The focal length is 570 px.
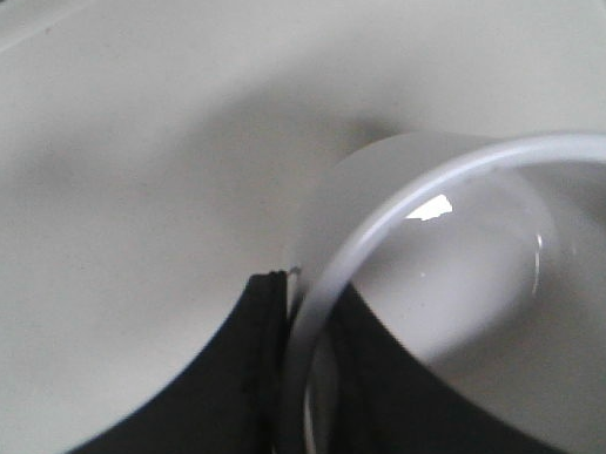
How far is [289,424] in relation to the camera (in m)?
0.101

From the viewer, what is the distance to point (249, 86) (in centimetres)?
20.6

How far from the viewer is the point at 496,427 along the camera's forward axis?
7.0cm

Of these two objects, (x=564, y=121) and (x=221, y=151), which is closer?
(x=221, y=151)

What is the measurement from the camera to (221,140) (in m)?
0.205

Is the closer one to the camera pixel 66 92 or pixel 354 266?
pixel 354 266

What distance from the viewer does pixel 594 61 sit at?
0.231 m

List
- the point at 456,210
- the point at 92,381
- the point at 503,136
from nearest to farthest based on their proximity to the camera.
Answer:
1. the point at 456,210
2. the point at 92,381
3. the point at 503,136

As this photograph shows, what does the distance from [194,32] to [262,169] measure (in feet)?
0.179

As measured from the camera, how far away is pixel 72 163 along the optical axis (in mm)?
195

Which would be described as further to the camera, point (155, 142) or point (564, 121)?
point (564, 121)

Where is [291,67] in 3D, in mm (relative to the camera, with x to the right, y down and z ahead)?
(-4, -59, 208)

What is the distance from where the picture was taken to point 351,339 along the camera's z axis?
92 mm

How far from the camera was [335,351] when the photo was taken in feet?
0.310

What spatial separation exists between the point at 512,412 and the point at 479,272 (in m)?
0.041

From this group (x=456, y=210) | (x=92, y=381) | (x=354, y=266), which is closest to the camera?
(x=354, y=266)

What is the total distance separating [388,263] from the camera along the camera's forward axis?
0.597 feet

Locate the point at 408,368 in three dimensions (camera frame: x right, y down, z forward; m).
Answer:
(0.015, 0.020, 0.084)

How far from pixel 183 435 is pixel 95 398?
150mm

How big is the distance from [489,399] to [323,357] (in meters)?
0.097

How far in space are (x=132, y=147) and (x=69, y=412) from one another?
3.60 inches

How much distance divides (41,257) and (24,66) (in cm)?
6.4

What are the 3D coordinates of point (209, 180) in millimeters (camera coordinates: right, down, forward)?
(-33, -17, 205)
